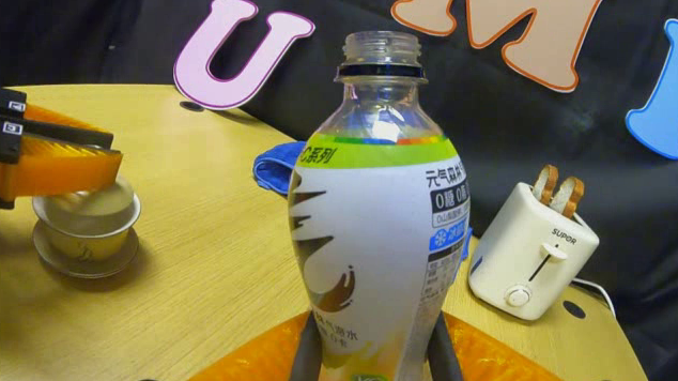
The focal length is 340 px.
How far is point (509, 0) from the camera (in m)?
0.525
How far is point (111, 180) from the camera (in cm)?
21.0
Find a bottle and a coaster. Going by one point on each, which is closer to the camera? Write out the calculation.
Bottle: at (380, 204), depth ≈ 9.1 cm
Coaster: at (108, 265), depth ≈ 21.1 cm
Comparison: 9.1 < 21.1
Answer: bottle
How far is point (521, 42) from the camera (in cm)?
55.3
